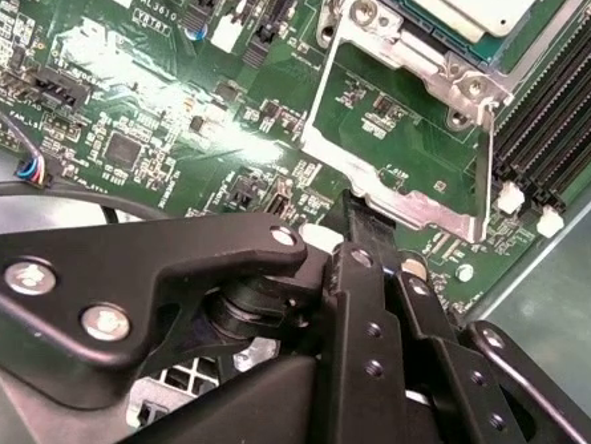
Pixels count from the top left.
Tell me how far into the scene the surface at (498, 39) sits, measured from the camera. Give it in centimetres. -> ~17.3 centimetres.
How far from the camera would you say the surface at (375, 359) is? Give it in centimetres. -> ~8.5 centimetres.
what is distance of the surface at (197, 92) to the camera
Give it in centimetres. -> ~18.9 centimetres.
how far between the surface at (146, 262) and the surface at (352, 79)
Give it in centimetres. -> ~12.3 centimetres.
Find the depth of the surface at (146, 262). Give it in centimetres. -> ~8.6 centimetres.
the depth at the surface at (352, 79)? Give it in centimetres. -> ~18.6 centimetres.
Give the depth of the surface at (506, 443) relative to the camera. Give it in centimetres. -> ~7.8 centimetres.
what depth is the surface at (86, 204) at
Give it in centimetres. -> ~22.5 centimetres.
